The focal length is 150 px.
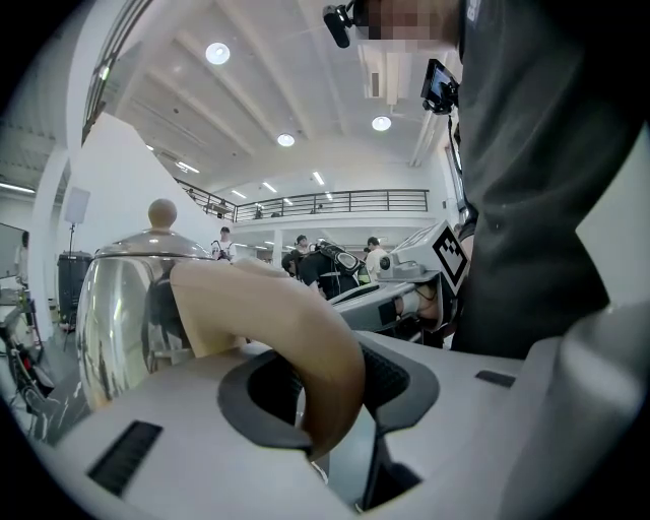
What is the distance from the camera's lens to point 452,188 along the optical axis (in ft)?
10.137

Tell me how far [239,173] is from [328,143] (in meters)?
4.081

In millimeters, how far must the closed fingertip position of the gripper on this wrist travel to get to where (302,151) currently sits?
6616

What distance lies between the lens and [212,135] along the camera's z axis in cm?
400.6

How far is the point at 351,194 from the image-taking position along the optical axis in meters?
5.036

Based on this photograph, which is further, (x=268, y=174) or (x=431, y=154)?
(x=268, y=174)

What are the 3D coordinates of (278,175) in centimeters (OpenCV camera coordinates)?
(-188.9, -340.7, 562.1)

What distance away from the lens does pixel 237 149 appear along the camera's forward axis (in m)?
4.996

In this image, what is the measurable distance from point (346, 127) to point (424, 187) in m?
3.294

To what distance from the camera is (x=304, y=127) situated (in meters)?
4.289

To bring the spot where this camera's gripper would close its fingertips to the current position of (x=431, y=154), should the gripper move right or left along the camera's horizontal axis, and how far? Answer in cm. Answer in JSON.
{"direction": "right", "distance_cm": 330.2}

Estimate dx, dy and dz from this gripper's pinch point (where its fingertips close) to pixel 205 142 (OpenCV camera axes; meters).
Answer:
(-4.725, -4.649, 4.111)

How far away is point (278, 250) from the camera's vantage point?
5.370 meters

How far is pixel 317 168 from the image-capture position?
5291 millimetres

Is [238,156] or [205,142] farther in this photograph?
[238,156]

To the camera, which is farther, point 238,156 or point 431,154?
point 238,156

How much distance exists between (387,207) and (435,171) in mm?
1876

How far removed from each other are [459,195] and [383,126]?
2.720m

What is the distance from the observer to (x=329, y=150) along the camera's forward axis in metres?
4.993

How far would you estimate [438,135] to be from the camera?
9.706 ft

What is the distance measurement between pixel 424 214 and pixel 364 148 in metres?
3.139

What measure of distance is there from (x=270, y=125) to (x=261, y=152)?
4.523 ft

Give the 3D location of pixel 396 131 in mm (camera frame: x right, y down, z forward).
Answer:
(2320, -4163, 3864)

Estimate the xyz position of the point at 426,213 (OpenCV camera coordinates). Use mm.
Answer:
(3066, -1380, 4078)
